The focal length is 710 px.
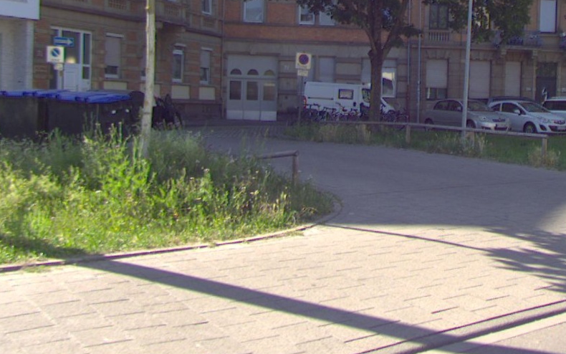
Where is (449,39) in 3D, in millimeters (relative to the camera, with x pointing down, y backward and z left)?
(-7453, -38830, -9366)

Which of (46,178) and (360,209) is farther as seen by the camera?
(360,209)

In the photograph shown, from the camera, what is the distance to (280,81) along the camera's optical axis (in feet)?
129

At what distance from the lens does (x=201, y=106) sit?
3769cm

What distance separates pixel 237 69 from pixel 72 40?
1355 centimetres

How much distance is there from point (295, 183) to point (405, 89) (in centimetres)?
2965

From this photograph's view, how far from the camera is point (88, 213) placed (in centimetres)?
803

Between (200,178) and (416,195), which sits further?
(416,195)

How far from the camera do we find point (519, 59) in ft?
128

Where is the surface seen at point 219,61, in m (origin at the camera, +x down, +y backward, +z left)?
(-6.08, -38.96, 3.41)

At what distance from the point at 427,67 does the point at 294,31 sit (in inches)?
303

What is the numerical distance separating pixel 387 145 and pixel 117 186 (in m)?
12.1

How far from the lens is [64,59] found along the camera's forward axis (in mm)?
29357

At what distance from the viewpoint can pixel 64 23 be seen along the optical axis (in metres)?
28.9

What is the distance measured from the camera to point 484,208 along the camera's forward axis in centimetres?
927

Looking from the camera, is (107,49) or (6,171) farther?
(107,49)

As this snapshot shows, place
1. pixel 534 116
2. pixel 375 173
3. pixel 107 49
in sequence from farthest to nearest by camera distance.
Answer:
pixel 107 49
pixel 534 116
pixel 375 173

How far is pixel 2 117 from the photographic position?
630 inches

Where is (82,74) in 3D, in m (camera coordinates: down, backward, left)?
(-4.11, -30.24, 8.20)

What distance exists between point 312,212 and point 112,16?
2496cm

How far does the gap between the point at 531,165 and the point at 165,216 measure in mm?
9305

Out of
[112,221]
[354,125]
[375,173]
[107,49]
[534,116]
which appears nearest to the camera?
[112,221]

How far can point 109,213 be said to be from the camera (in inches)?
312
